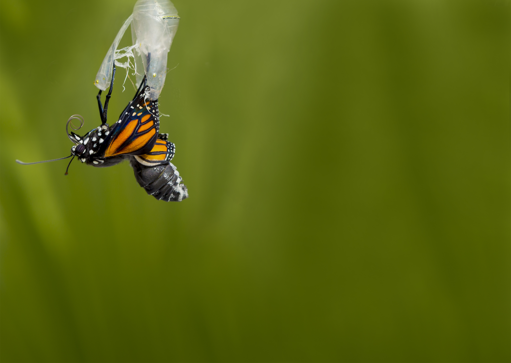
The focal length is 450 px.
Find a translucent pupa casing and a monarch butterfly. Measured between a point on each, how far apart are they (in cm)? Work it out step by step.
Translucent pupa casing: pixel (110, 60), depth ≈ 10.7 cm
Monarch butterfly: pixel (131, 146), depth ≈ 11.4 cm
Offset across the image ≈ 2.0 cm
Depth offset = 11.4 − 10.7 = 0.7 cm
Distance = √(offset across the image² + depth offset²) = √(2.0² + 0.7²) = 2.1 cm
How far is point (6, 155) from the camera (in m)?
0.169
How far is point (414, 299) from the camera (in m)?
0.170
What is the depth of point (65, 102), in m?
0.167
